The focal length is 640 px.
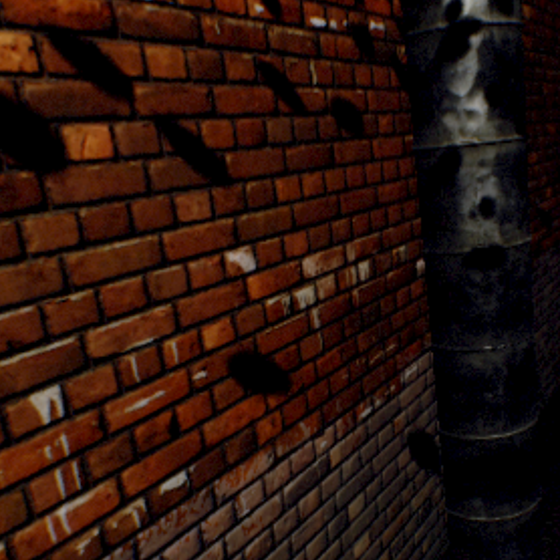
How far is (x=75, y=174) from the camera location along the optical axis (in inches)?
67.6

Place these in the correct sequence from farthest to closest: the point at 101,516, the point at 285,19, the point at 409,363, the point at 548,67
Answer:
1. the point at 548,67
2. the point at 409,363
3. the point at 285,19
4. the point at 101,516

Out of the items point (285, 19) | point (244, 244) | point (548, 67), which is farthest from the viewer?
point (548, 67)

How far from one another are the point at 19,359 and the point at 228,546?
0.96 metres

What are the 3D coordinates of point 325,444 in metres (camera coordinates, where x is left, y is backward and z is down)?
(-0.19, -2.55, 0.67)

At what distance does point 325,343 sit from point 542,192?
126 inches

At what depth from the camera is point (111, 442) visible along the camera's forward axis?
5.81ft

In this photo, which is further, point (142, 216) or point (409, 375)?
point (409, 375)

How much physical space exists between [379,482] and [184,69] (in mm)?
1925

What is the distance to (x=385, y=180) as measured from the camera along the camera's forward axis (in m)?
2.94

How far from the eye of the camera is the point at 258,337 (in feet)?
7.34

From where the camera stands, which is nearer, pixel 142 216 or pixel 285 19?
pixel 142 216

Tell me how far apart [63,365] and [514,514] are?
2.67m

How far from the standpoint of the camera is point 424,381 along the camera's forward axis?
3.26 metres

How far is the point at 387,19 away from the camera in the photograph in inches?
116

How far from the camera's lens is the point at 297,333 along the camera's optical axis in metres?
2.41

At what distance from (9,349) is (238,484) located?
909 millimetres

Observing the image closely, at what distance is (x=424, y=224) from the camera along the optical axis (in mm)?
3192

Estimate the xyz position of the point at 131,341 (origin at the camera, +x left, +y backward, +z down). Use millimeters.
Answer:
(387, -1831, 179)

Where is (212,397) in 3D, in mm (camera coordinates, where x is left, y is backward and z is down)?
(200, -2062, 381)

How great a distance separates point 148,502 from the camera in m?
1.86

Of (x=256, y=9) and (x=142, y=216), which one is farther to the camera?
(x=256, y=9)

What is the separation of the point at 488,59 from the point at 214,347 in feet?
6.08
